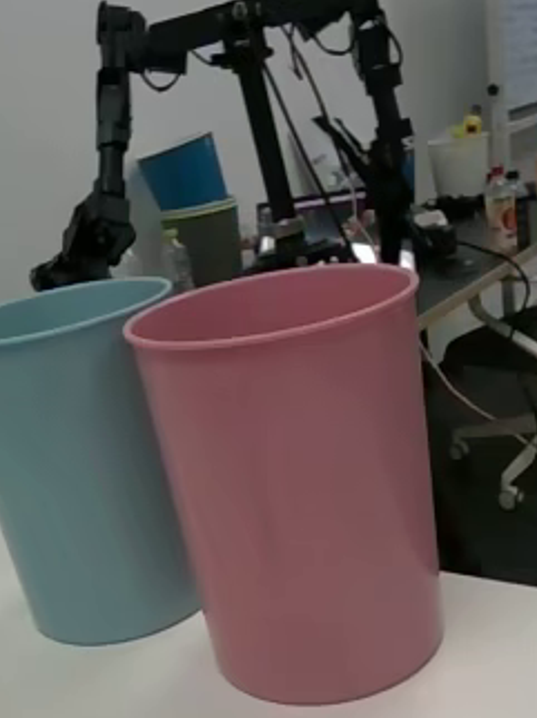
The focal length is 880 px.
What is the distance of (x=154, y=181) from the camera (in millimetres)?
2208

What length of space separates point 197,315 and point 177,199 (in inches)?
66.44

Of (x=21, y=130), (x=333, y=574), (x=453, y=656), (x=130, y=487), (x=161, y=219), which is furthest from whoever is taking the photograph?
(x=161, y=219)

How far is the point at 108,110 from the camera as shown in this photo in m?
1.084

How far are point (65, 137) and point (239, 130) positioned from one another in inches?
25.71

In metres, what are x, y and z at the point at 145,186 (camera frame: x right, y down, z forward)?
(-0.304, -0.418, 2.261)

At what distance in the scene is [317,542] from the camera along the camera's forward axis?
453 millimetres

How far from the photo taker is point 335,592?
0.462m

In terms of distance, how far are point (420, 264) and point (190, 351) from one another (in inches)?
73.38

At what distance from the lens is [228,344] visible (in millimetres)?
424

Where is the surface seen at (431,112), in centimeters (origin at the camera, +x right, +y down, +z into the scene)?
(62.1, -92.4, 353.9)

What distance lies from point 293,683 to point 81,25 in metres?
1.948

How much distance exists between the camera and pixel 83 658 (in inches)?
22.55

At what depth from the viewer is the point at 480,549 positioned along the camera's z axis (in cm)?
231.7

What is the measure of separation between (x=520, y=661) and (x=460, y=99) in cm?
353.6

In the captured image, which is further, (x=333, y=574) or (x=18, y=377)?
(x=18, y=377)

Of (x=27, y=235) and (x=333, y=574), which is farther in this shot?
(x=27, y=235)

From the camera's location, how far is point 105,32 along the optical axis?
3.574ft

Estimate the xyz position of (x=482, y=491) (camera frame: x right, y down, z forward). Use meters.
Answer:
(0.648, 0.405, 2.639)

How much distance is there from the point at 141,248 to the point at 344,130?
0.959 m

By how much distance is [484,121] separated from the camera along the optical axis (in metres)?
3.402

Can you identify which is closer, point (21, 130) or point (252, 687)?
point (252, 687)

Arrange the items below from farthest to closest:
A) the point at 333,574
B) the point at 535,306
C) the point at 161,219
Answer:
the point at 535,306 > the point at 161,219 > the point at 333,574
